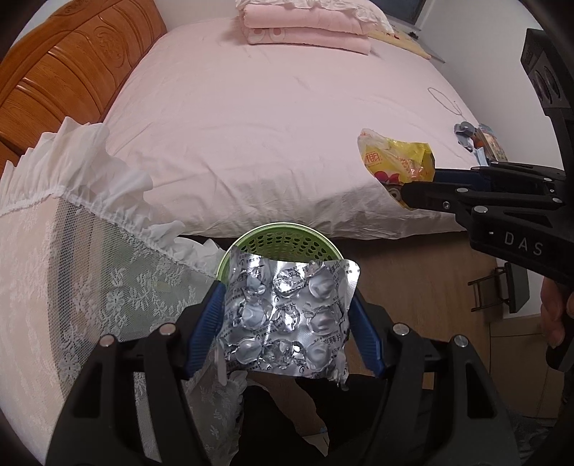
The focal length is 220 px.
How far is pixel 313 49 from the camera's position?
2.557 ft

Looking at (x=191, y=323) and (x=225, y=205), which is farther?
(x=225, y=205)

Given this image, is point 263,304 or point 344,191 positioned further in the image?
point 344,191

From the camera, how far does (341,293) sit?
10.8 cm

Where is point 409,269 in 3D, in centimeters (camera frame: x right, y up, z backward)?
(67.1, -18.9, -102.6)

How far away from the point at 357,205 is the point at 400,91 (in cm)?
67.2

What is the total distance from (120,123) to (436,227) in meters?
1.249

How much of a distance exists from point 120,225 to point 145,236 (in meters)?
0.050

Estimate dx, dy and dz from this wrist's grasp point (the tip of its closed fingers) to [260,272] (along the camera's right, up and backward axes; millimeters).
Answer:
(-14, 11, -1)

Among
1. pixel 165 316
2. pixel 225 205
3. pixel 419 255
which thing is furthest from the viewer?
pixel 419 255

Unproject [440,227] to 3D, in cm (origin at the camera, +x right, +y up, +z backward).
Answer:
(65.1, 2.6, -74.7)

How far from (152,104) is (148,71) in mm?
336

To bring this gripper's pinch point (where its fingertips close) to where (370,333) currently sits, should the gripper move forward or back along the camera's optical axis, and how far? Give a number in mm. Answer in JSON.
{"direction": "back", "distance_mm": 54}

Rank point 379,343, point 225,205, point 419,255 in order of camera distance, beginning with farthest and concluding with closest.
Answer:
point 419,255, point 225,205, point 379,343

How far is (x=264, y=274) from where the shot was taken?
0.431ft

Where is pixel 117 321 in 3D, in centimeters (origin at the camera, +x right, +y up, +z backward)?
(-19.9, -10.6, -19.5)

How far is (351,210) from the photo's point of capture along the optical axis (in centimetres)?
56.2

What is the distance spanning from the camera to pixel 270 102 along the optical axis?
0.603 m

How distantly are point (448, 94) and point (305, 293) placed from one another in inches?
59.75

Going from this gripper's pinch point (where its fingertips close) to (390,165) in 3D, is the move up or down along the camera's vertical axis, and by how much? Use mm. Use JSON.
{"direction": "up", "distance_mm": 77}

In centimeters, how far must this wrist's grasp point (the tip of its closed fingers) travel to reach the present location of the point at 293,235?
34.8

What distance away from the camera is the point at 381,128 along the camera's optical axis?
611mm

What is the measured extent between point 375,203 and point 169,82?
0.856 metres

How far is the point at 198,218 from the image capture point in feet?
1.634

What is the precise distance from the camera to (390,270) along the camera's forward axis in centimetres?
101.5

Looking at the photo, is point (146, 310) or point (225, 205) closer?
point (146, 310)

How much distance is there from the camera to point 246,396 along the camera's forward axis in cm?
63.8
